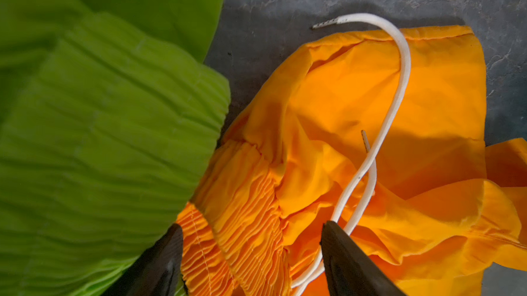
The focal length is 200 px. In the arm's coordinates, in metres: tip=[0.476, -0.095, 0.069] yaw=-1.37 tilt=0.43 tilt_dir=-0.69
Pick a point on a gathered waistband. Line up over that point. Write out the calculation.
Gathered waistband: pixel (246, 221)
Where the gripper would land: (243, 223)
Gap right in the image ≈ 0.003 m
Gap up in the image ≈ -0.001 m
Image right, in the arm's axes = (cos(yaw), sin(yaw)) = (cos(-1.37), sin(-1.37)) = (0.199, -0.980)
Image up, in the arm's axes = (-sin(yaw), cos(yaw)) = (0.980, 0.199)
Move = gap right · image right + gap up · image up = 0.003 · (0.199, -0.980) + (-0.001) · (0.980, 0.199) = (0.000, -0.003) m
Goal = tip + move = (0.476, -0.095) + (0.000, -0.003) = (0.476, -0.098) m
Distance to move = √(0.000² + (-0.003)²) = 0.003 m
Lined up to begin with (within 0.02 m)? 0.003 < 0.02, so yes
